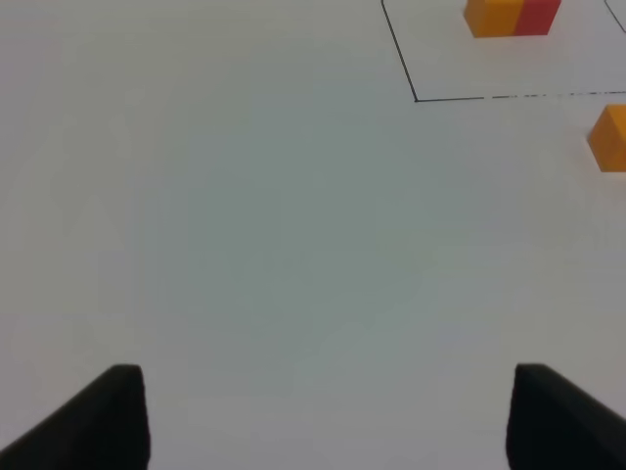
closer one (the point at column 167, row 194, the point at column 263, row 394): The point at column 263, row 394.
point-to-point distance the point at column 263, row 394–the point at column 457, row 202: 0.208 metres.
range to the point at column 386, row 144: 0.482 metres.
